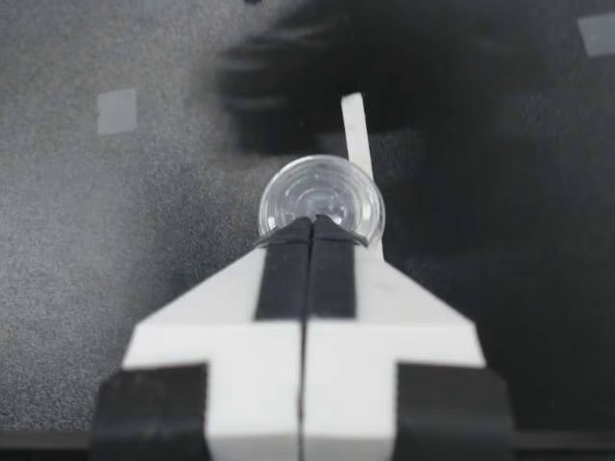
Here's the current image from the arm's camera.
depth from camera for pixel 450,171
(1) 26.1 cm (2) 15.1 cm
1
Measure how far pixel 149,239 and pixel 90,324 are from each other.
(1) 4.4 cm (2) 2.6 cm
1
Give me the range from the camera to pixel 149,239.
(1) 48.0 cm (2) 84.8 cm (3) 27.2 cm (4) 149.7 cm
3
